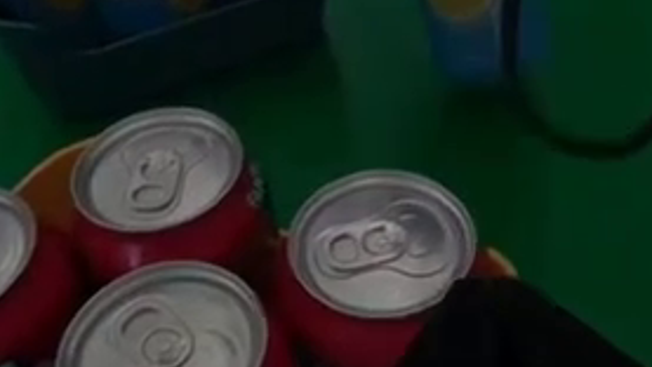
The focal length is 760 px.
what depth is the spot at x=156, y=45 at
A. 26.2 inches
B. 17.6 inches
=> B. 17.6 inches
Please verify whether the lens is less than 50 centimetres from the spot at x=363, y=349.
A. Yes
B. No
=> A. Yes
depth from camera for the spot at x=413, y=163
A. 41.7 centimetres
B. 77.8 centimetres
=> A. 41.7 centimetres
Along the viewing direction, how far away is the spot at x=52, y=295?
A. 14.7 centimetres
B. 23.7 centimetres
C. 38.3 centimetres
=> B. 23.7 centimetres
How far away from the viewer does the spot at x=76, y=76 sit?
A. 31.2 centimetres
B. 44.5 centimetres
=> B. 44.5 centimetres
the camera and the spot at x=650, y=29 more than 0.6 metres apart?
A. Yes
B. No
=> B. No
